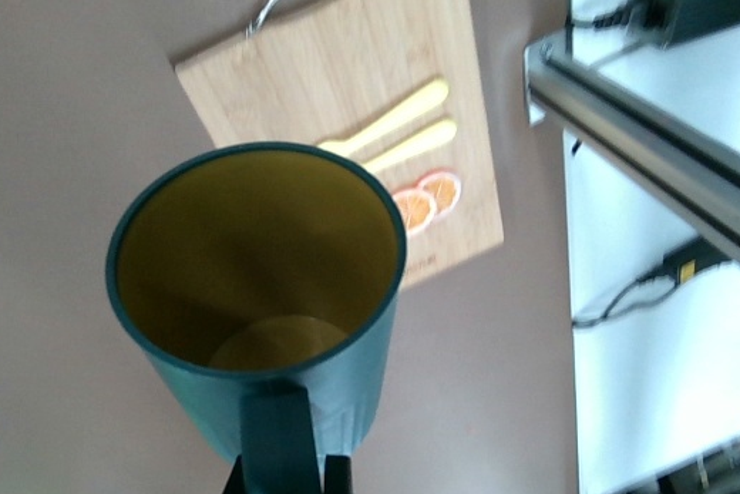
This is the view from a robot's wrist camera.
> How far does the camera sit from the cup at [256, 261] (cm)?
About 20.6 centimetres.
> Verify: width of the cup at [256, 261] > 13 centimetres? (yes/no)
No.
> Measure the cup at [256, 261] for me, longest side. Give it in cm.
About 10.4 centimetres.
